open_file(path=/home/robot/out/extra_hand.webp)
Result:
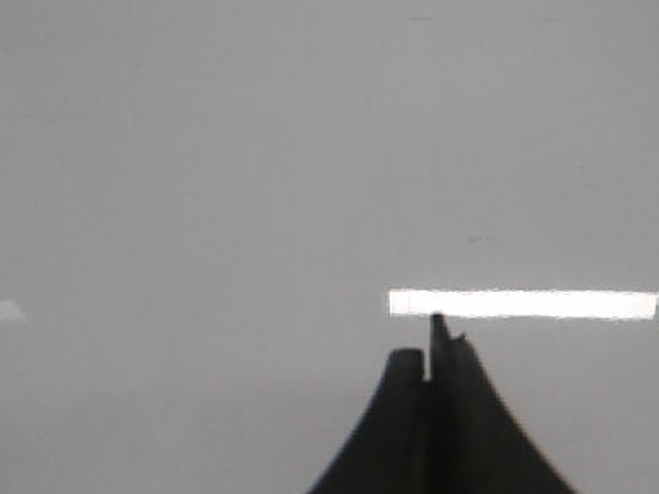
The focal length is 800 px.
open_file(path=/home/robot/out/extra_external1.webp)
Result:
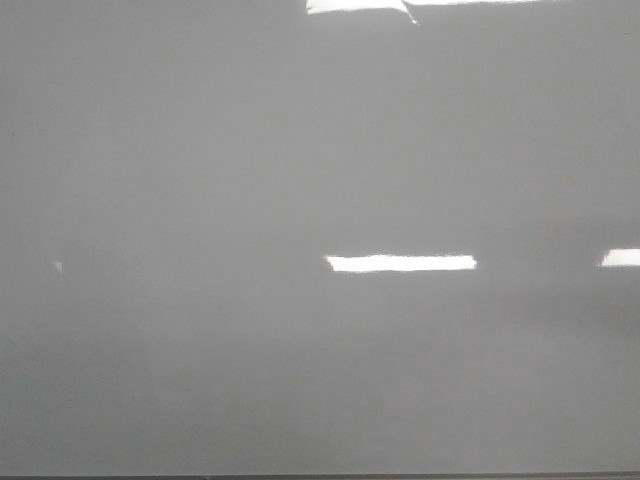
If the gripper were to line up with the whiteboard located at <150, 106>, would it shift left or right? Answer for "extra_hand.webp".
Left.
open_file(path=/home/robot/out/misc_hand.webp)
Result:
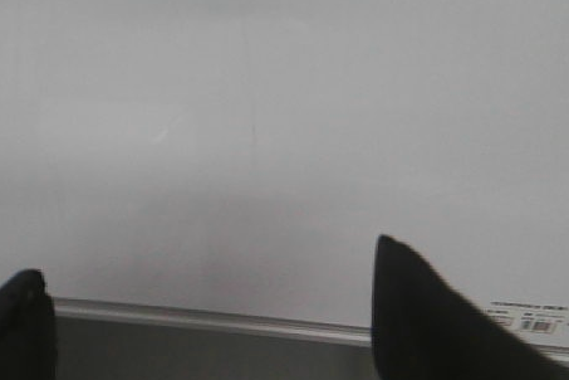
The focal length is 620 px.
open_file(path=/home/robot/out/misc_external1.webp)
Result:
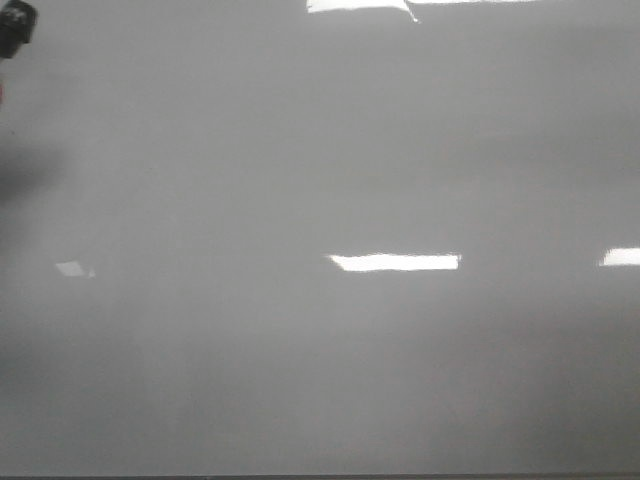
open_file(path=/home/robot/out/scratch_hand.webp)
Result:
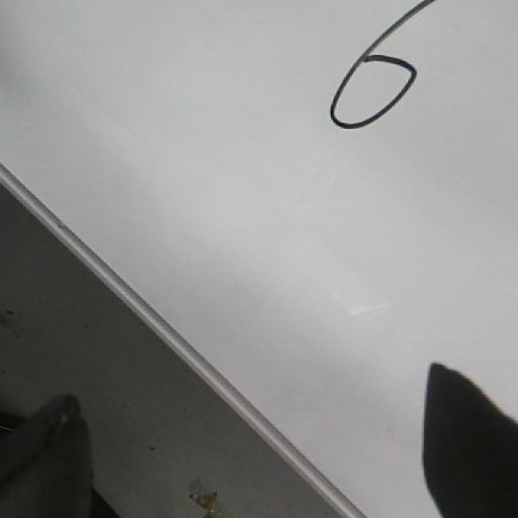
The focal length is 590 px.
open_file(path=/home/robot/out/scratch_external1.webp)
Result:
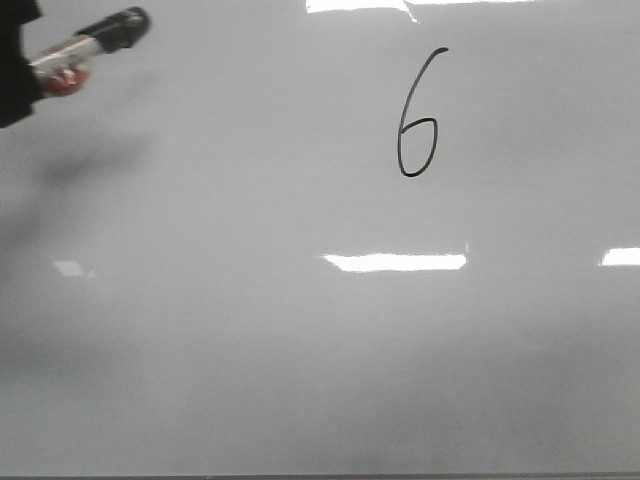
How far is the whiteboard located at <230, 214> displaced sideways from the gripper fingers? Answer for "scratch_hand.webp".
Left: 18 mm.
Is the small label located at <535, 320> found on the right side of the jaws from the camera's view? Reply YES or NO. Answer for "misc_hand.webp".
YES.
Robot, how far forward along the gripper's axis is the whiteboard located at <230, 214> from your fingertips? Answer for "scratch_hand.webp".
297 mm.
